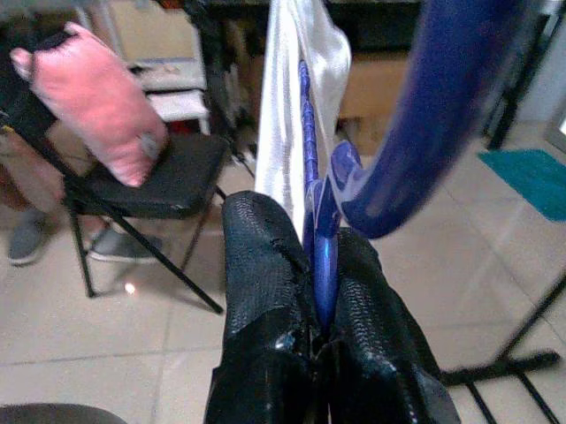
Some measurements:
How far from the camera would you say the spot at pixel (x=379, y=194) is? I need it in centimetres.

6 cm

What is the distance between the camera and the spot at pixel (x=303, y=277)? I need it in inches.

3 in

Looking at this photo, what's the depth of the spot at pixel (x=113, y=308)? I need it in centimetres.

105 cm

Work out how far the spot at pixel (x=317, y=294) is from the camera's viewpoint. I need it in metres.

0.06 m

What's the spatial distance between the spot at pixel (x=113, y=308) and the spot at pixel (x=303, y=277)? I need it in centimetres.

114 cm

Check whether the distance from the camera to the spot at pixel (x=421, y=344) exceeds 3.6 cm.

yes

